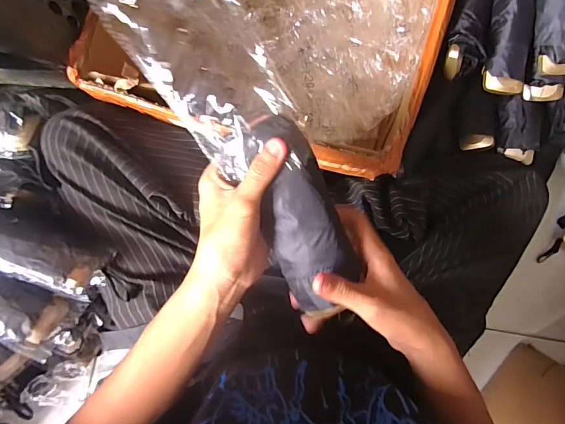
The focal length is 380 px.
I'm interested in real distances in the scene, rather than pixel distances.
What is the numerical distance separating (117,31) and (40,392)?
0.473m

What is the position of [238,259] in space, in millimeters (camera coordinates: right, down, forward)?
(-31, 35, 302)

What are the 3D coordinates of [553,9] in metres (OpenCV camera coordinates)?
(0.332, -0.248, 0.416)

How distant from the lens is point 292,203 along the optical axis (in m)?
0.304

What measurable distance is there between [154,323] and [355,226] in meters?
0.181

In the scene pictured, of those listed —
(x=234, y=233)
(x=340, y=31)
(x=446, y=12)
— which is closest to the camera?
(x=234, y=233)

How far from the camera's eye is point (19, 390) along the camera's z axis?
20.88 inches

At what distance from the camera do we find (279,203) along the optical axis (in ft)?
1.005

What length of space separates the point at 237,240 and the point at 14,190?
308 mm

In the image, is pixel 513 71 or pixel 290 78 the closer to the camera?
pixel 513 71

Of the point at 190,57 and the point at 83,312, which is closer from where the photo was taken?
the point at 190,57

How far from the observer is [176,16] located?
291 mm

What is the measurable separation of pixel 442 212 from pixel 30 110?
1.761 feet

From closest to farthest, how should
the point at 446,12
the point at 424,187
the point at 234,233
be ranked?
the point at 234,233, the point at 446,12, the point at 424,187

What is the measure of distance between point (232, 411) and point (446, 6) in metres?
0.462

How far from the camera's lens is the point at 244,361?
0.352 meters

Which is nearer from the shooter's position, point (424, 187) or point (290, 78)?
point (424, 187)

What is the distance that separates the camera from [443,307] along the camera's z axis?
0.498m

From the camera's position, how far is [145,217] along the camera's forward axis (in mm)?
476

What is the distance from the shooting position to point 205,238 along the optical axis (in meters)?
0.309

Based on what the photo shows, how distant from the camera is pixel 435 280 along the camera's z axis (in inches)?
19.56

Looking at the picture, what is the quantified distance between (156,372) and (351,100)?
43.3 centimetres

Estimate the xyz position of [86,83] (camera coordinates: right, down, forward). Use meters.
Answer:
(-0.204, -0.138, 0.427)
